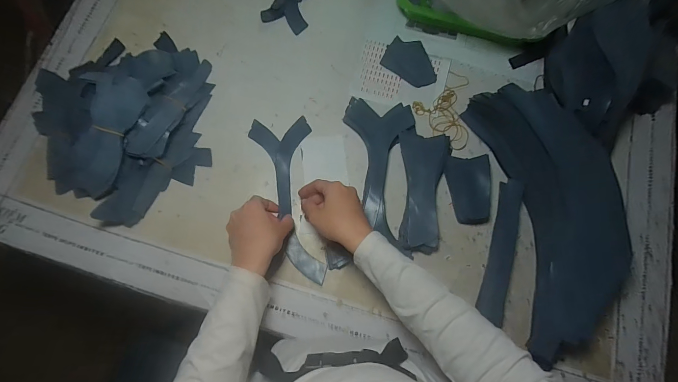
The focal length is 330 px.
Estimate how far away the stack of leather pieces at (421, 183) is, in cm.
48.2
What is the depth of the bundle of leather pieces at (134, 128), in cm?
46.5
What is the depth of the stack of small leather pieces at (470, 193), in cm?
47.6
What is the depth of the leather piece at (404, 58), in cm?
54.4
